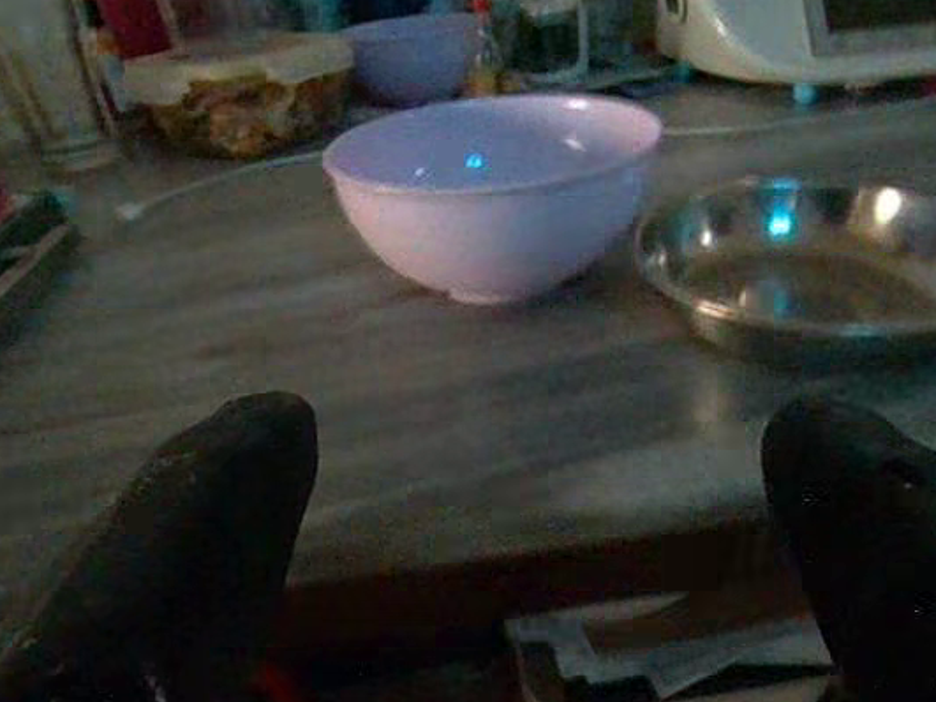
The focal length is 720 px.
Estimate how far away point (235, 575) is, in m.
0.074
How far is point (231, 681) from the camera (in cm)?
7.3
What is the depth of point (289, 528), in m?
0.093
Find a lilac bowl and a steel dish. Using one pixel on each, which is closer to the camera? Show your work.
Lilac bowl: pixel (492, 187), depth ≈ 23.3 cm
Steel dish: pixel (831, 267), depth ≈ 29.1 cm
Depths: 23.3 < 29.1
Closer to the camera: lilac bowl
